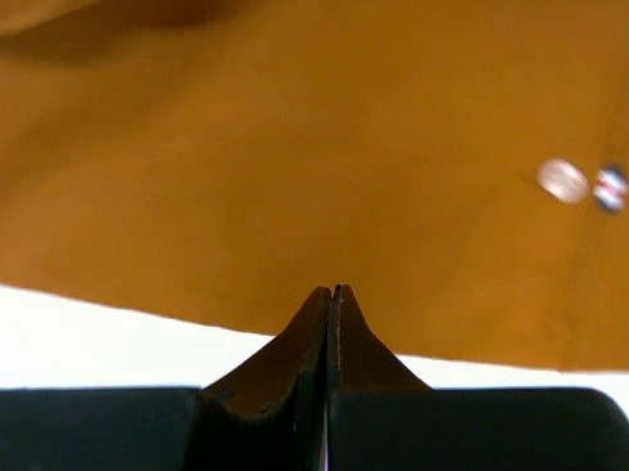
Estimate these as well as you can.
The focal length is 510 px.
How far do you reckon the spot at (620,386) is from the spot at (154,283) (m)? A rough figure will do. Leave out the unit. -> 0.25
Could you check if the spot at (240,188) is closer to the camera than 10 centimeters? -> no
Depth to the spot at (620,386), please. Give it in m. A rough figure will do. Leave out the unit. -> 0.25
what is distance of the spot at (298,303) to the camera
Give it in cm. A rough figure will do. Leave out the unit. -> 26
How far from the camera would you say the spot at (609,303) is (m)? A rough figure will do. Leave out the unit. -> 0.23
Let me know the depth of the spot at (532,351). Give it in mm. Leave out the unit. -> 247
